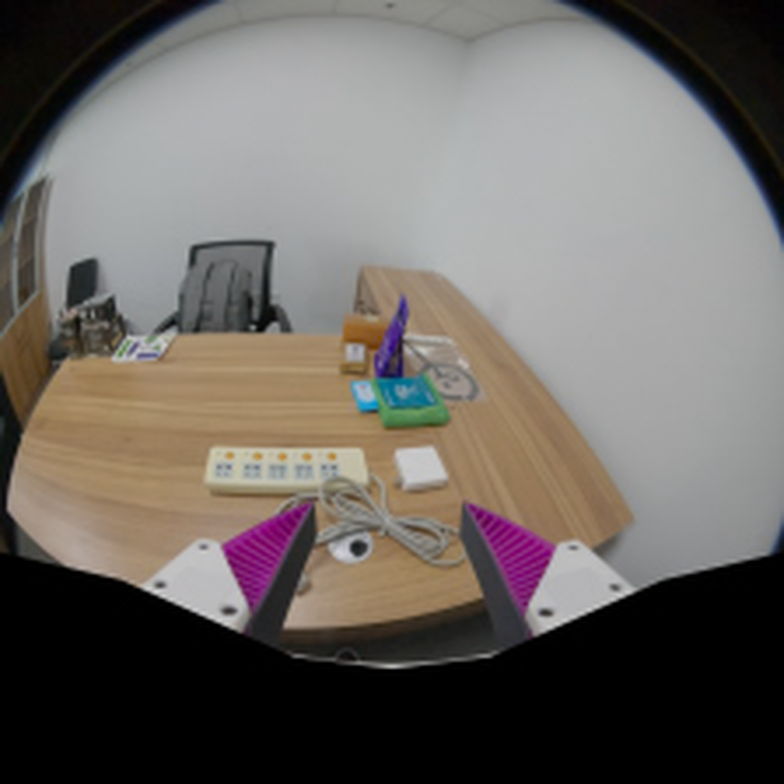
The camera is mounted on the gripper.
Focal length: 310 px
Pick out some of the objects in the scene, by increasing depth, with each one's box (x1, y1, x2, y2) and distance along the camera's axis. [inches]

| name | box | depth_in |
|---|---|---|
| white power strip | [144, 539, 248, 630] | 2.6 |
| white power strip | [525, 539, 634, 637] | 2.7 |
| white power strip | [203, 448, 371, 494] | 16.5 |
| gray power cable | [276, 476, 466, 567] | 18.2 |
| white square box | [396, 448, 448, 490] | 20.5 |
| paper booklet | [112, 332, 175, 364] | 24.8 |
| green package | [371, 374, 452, 427] | 25.4 |
| blue packet | [350, 382, 378, 413] | 25.6 |
| blue packet | [378, 378, 438, 410] | 26.2 |
| purple package | [374, 294, 410, 378] | 27.6 |
| brown cardboard box | [340, 340, 371, 374] | 28.8 |
| brown cardboard box | [343, 312, 388, 350] | 31.0 |
| gray power cable | [406, 343, 480, 402] | 32.0 |
| gray backpack | [178, 259, 252, 332] | 40.7 |
| black office chair | [154, 242, 294, 332] | 45.3 |

